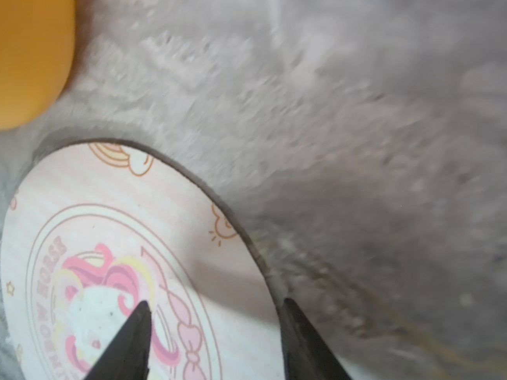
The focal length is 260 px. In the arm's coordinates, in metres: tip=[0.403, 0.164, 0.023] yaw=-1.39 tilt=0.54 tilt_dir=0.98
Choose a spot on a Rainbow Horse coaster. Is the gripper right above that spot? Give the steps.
Rainbow Horse coaster: at (110, 243)
Where the gripper would land: (231, 300)
Error right in the image ≈ -0.064 m
Error up in the image ≈ 0.013 m
Image right, in the arm's axes = (cos(yaw), sin(yaw)) = (cos(-1.39), sin(-1.39)) = (0.180, -0.984)
Image up, in the arm's axes = (-sin(yaw), cos(yaw)) = (0.984, 0.180)
Move = error right · image right + error up · image up = -0.064 · (0.180, -0.984) + 0.013 · (0.984, 0.180) = (0.001, 0.065) m
Target = tip + move = (0.403, 0.164) + (0.001, 0.065) = (0.404, 0.229) m
Distance to move = √(0.001² + 0.065²) = 0.065 m
Lined up (within 0.02 m)? 0.065 ≥ 0.02, so no
